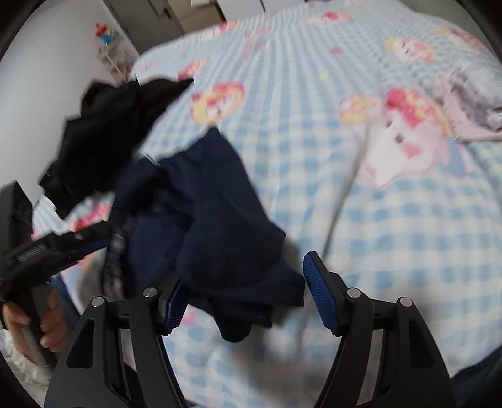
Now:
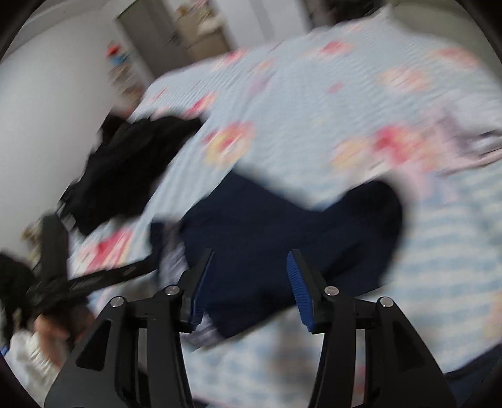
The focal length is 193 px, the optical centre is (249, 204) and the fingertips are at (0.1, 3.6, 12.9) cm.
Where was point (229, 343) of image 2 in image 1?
[215, 340]
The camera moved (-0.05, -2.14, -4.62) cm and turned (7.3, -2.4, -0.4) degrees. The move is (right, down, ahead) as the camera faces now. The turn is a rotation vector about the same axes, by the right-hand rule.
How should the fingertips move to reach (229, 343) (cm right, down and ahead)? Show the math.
Match in image 1: (215, 340)
Lens distortion: too large to triangulate
Depth: about 16.2 cm
Right of the camera: about -2.1 cm
Down from the camera: about 14.4 cm
From the fingertips = (right, down, depth) - fingertips = (-2.1, 14.4, 16.2) - (0.1, 3.6, 12.9) = (-2.2, 10.8, 3.3) cm
Would the fingertips close on that exact spot? no
